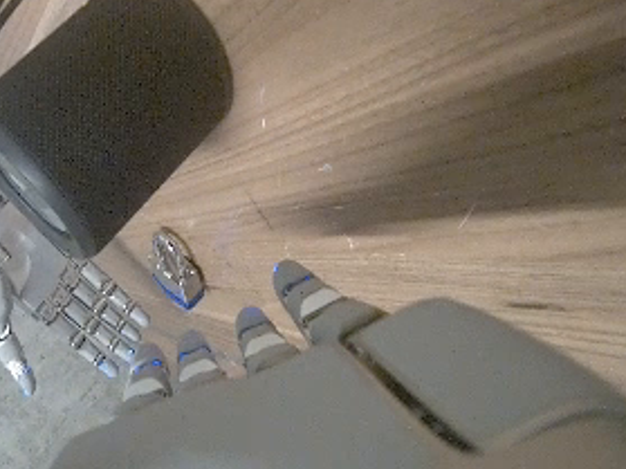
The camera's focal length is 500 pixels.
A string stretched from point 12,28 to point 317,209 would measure 263mm.
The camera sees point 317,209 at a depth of 271mm.
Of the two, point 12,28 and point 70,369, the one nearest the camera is point 12,28.
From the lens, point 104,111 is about 192mm away.
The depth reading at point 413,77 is 184mm.
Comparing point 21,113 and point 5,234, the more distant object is point 5,234.
